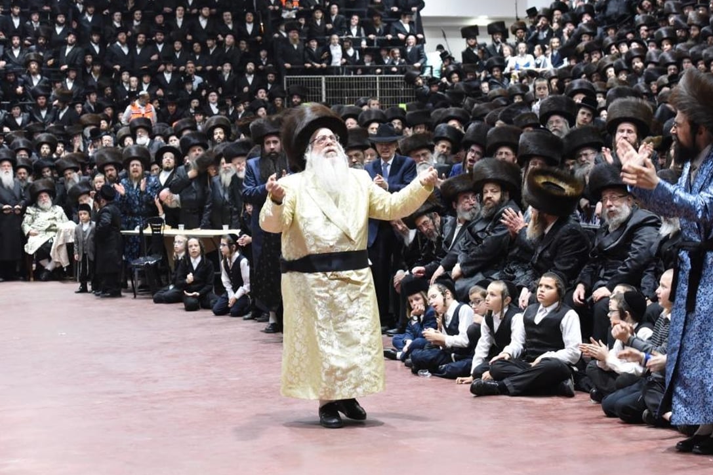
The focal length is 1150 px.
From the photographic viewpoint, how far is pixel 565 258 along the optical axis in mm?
8022

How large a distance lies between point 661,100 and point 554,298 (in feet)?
16.6

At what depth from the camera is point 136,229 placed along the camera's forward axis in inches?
578

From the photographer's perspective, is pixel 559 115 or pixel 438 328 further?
pixel 559 115

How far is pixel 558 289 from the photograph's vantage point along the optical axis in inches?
297

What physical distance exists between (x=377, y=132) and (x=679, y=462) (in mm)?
6977

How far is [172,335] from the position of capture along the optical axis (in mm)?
10704

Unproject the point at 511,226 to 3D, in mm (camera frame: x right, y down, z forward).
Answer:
(1162, -83, 8591)

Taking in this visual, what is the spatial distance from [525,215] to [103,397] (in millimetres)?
3538

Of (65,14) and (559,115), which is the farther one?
(65,14)

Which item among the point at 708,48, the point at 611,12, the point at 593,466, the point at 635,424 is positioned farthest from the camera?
the point at 611,12

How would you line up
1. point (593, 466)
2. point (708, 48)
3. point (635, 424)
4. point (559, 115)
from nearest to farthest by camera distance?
point (593, 466)
point (635, 424)
point (559, 115)
point (708, 48)

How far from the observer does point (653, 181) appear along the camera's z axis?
205 inches

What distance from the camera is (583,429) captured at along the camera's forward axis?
20.7 ft

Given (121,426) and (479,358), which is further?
(479,358)

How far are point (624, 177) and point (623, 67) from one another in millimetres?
10739

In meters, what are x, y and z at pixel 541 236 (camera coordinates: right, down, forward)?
(1.34, -0.01, 8.31)

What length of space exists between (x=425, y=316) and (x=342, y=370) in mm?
2572

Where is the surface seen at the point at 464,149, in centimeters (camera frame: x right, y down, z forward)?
(110, -90, 1173)

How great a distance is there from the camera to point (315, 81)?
22.7 m

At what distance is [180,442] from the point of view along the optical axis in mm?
6137

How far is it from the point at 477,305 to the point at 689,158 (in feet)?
8.95

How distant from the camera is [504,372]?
747 cm
